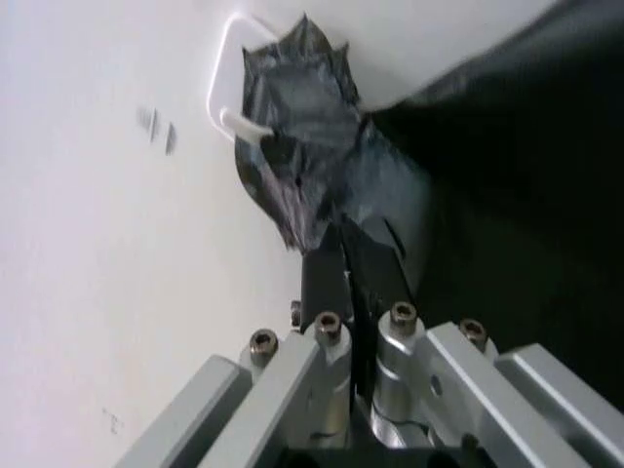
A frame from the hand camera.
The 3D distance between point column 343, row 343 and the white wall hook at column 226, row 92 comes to 13 centimeters.
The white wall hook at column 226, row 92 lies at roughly 18 centimeters from the camera.
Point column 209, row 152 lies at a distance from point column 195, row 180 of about 2 centimeters.
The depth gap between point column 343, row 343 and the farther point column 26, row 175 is 17 centimeters.
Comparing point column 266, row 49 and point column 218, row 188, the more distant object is point column 218, row 188.
